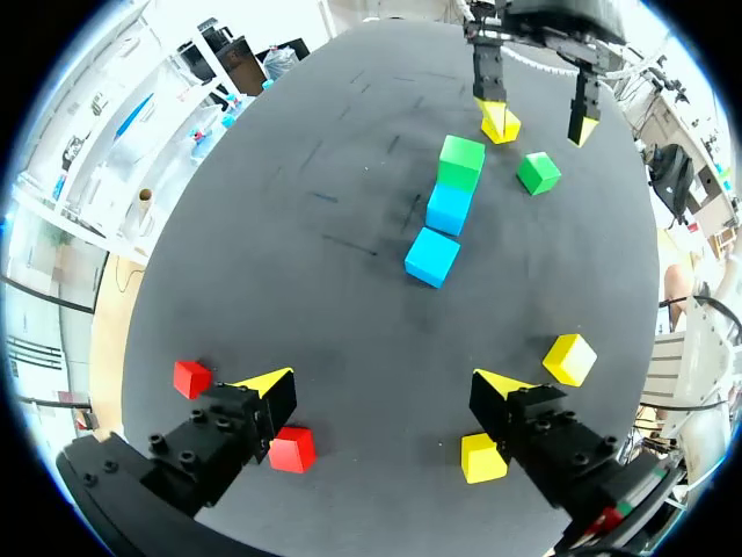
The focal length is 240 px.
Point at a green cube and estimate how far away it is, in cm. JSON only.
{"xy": [462, 156], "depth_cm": 14.9}
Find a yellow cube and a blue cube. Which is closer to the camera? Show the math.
Yellow cube: at (570, 359), depth ≈ 13.5 cm
Blue cube: at (429, 261), depth ≈ 16.5 cm
Depths: 13.5 < 16.5
Closer: yellow cube
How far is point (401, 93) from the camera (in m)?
0.253
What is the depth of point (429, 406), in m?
0.169
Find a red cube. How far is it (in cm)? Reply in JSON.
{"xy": [292, 447], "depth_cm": 14.3}
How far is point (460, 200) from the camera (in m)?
0.172
